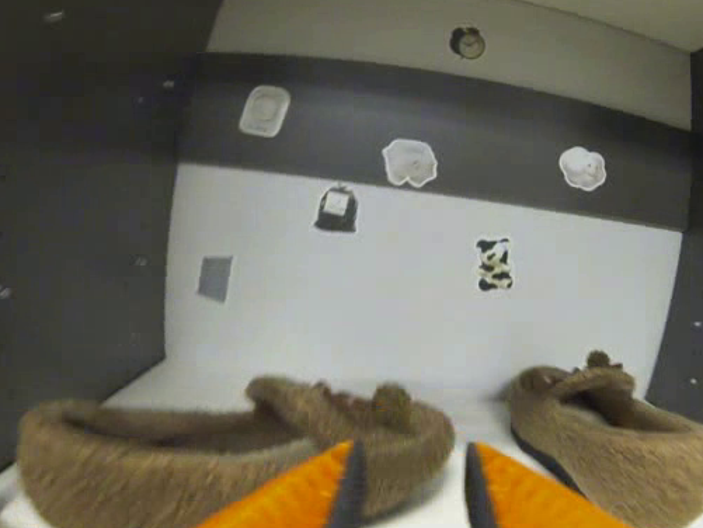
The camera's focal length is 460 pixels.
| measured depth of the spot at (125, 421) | 6.1 in. |
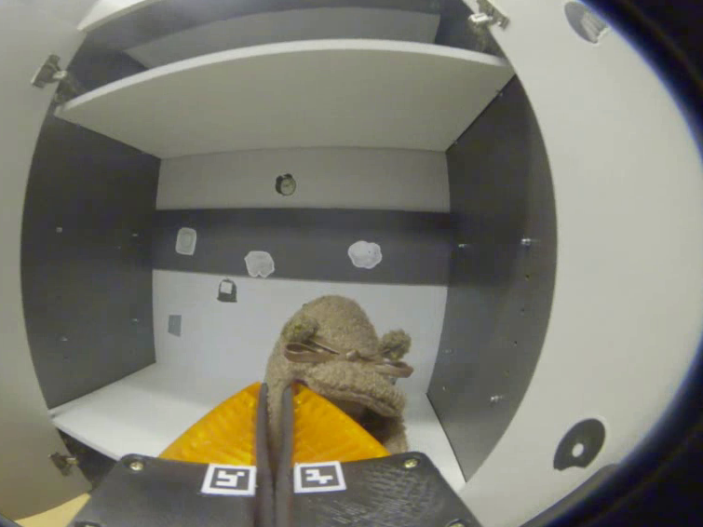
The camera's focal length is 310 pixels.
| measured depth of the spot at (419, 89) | 10.3 in. |
